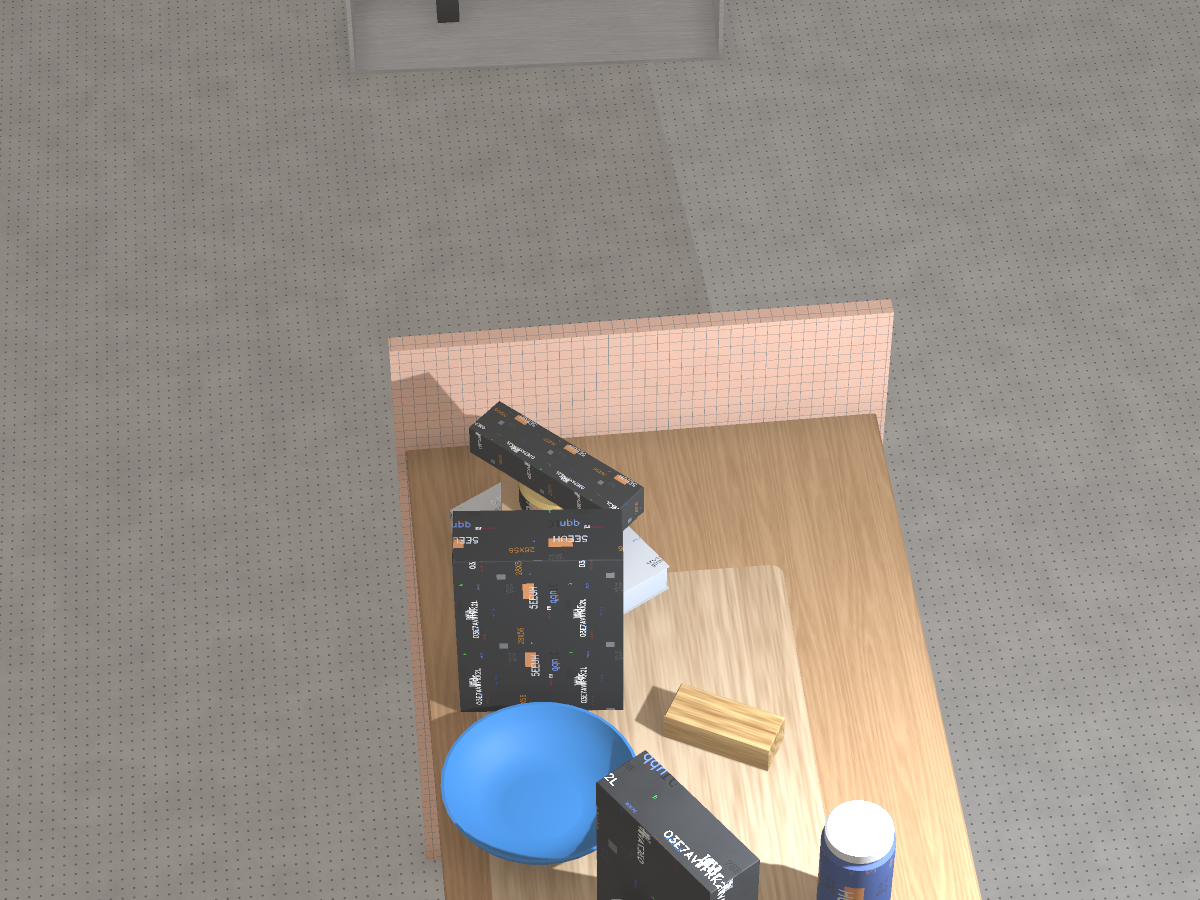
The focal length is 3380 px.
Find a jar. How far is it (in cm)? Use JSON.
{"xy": [856, 853], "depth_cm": 304.9}
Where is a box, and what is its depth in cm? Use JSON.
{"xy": [539, 607], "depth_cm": 323.0}
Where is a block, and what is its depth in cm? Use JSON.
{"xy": [724, 727], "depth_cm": 329.0}
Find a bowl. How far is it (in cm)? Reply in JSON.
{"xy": [531, 781], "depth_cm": 328.5}
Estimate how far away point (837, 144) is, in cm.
500.3
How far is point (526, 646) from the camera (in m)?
3.27
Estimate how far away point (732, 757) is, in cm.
330.3
